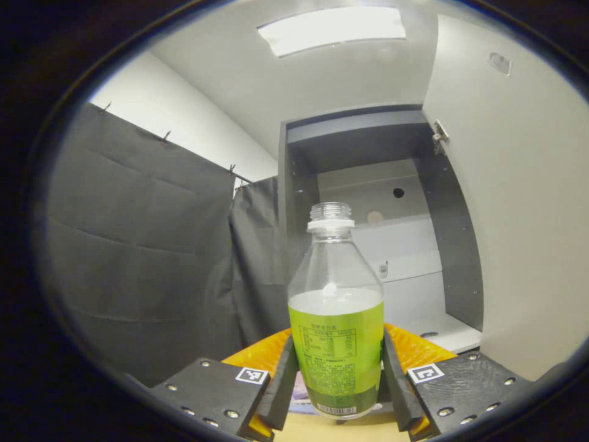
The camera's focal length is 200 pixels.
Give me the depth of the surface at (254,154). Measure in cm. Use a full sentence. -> From where the picture was taken, the surface at (254,154) is about 263 centimeters away.
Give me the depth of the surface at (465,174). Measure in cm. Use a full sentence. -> From where the picture was taken, the surface at (465,174) is about 25 centimeters away.
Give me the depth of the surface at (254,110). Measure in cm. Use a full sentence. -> From where the picture was taken, the surface at (254,110) is about 218 centimeters away.
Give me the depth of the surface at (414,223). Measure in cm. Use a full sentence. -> From where the picture was taken, the surface at (414,223) is about 55 centimeters away.
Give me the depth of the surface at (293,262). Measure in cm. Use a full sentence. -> From where the picture was taken, the surface at (293,262) is about 37 centimeters away.
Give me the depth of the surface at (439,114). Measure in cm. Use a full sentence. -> From where the picture was taken, the surface at (439,114) is about 27 centimeters away.
